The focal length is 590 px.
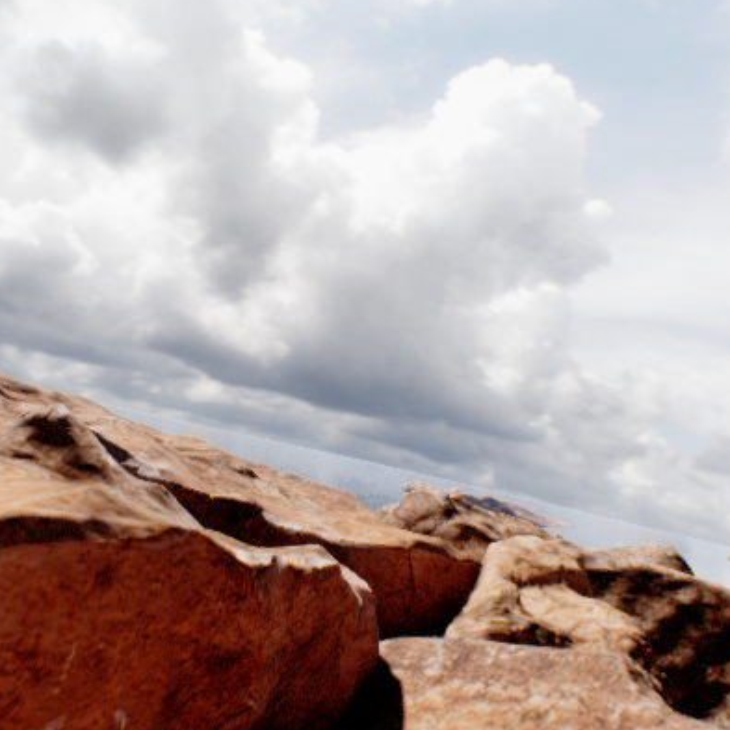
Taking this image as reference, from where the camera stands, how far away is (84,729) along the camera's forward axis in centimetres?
986

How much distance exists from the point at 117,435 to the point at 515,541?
27239 mm

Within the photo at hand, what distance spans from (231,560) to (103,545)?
4004 mm

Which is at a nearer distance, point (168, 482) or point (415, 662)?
point (415, 662)

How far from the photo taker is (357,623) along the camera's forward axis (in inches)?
911

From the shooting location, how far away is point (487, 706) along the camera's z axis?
22239 mm

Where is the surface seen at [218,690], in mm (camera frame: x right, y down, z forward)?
(-3547, 7492, 14049)

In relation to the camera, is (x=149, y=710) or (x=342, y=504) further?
(x=342, y=504)

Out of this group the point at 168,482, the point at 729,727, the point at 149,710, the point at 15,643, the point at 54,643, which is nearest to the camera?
the point at 15,643

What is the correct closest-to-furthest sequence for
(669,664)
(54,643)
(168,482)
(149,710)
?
(54,643)
(149,710)
(168,482)
(669,664)

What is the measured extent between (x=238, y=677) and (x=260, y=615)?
57.8 inches

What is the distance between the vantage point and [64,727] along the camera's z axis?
9.49 meters

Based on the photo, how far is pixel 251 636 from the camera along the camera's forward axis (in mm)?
14645

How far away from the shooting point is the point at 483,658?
81.6 feet

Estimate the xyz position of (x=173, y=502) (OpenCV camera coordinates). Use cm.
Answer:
(-945, 661, 2819)

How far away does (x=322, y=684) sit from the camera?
21.4 metres

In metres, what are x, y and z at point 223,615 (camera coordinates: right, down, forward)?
(-3.26, 5.52, 13.31)

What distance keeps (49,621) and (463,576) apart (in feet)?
111

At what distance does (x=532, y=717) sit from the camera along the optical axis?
842 inches

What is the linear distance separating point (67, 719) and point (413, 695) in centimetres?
1643

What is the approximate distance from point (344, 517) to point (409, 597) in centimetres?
736

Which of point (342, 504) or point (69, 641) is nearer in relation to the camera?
point (69, 641)

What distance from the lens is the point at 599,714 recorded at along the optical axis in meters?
21.1
